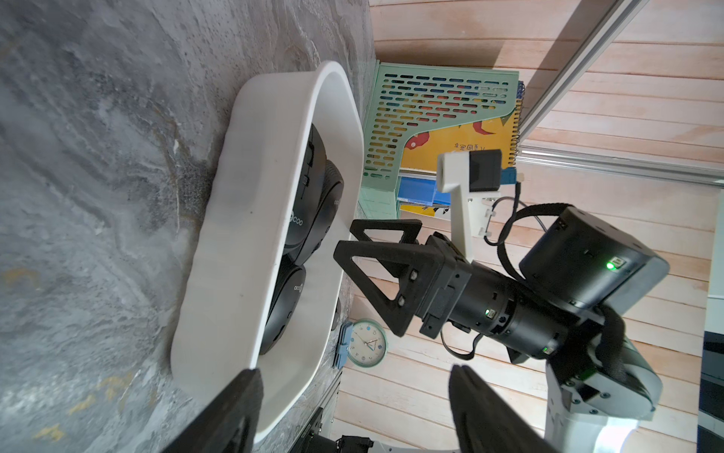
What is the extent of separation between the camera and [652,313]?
0.66 meters

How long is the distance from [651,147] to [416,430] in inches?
37.04

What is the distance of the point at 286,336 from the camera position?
27.6cm

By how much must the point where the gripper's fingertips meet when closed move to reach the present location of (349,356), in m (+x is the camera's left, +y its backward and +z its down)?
(0.017, -0.635, 0.287)

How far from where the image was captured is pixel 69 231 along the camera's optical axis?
0.10 metres

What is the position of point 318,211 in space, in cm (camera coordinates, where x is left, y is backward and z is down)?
(3.2, -21.3, -1.6)

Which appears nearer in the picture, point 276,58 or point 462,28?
point 276,58

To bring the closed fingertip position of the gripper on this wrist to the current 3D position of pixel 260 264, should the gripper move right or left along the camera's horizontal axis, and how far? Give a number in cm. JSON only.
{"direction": "left", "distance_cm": 5.3}

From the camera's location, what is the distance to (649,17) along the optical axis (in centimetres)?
38.6

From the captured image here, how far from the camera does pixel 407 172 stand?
1.600 feet

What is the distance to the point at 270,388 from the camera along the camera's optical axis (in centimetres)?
20.9

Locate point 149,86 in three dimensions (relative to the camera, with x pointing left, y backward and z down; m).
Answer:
(0.100, -0.123, -0.066)

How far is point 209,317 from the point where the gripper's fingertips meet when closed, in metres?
0.10

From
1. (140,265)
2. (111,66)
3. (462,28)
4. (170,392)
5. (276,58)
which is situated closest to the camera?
(111,66)

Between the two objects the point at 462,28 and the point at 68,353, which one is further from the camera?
the point at 462,28

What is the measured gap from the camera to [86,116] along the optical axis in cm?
10.2

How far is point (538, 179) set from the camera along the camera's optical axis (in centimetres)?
73.8

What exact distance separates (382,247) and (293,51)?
7.34 inches

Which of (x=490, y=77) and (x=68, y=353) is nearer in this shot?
(x=68, y=353)

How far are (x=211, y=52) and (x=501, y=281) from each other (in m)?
0.26

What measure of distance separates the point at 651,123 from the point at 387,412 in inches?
37.33

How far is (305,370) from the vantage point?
0.25m

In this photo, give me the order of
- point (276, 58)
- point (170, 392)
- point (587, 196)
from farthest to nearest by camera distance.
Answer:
point (587, 196) → point (276, 58) → point (170, 392)

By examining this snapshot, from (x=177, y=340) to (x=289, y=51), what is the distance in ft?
0.75

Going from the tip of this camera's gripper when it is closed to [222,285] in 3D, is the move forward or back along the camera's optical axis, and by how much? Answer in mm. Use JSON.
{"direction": "forward", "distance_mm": 53}

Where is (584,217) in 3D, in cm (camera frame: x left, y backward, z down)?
(-17.2, -19.0, -1.0)
